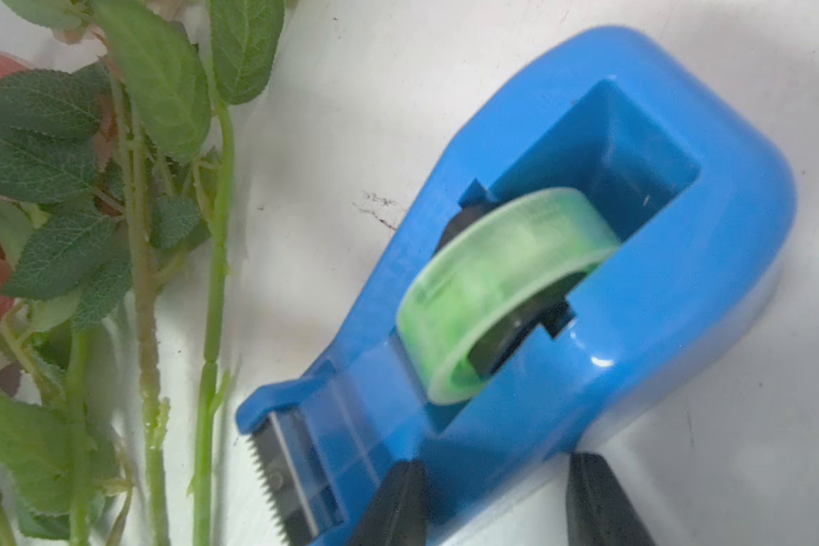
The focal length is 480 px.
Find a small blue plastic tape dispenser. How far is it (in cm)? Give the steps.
Location: (606, 124)
Endpoints: (288, 544), (727, 105)
Size in the image = sqrt((727 - 288)^2 + (544 - 105)^2) = 621 px
True size: about 10.8 cm
Distance from the camera = focal length * true size / size in the image = 480 * 10.8 / 621 = 8.3 cm
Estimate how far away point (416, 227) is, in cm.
9.6
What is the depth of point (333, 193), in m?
0.158
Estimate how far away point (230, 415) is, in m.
0.151
